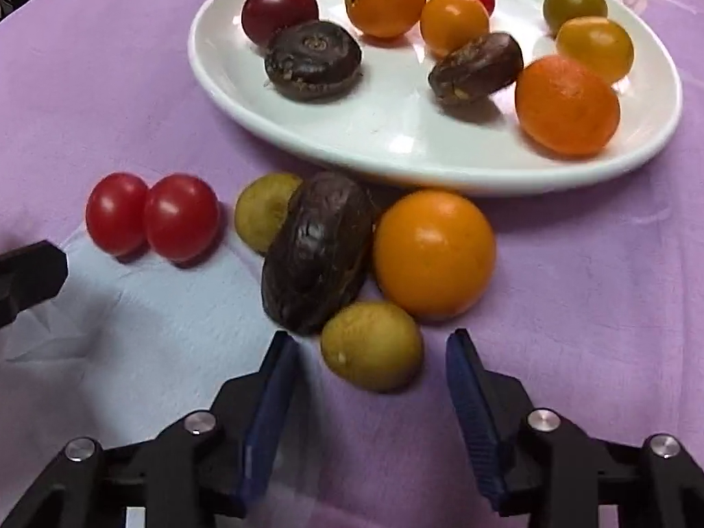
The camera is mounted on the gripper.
Input: Can the hand, opened 1 cm, get around the small yellow-green fruit at (x=371, y=345)?
(1) Yes
(2) No
Output: (2)
Input: How far away from the viewer does the counter at (x=686, y=308) sit?
(1) 7.2 cm
(2) 12.2 cm
Output: (2)
Input: Depth of the small yellow-green fruit at (x=371, y=345) from the viewer?
(1) 10.4 cm
(2) 17.8 cm
Output: (1)
